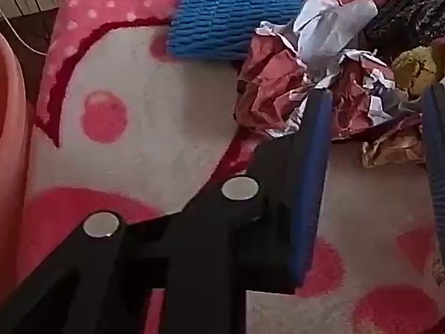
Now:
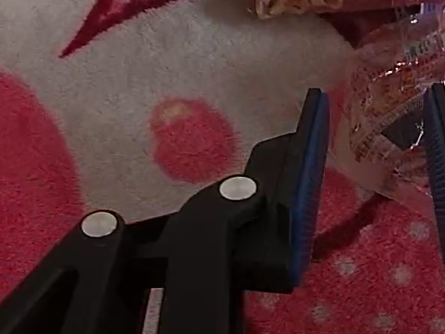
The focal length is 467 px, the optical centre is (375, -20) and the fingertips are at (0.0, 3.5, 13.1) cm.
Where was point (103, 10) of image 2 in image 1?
[233, 157]
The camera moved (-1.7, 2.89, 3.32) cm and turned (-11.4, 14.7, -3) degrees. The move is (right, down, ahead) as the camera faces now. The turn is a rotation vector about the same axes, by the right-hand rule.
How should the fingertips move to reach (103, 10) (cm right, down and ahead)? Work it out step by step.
In image 1: (233, 157)
Lens distortion: too large to triangulate
Estimated depth: about 16.3 cm
Right of the camera: about -10.8 cm
Down from the camera: about 1.2 cm
Offset = (right, down, depth) - fingertips = (-10.8, 1.2, 16.3) - (0.0, 3.5, 13.1) = (-10.8, -2.3, 3.2) cm
Would the fingertips close on that exact spot? no
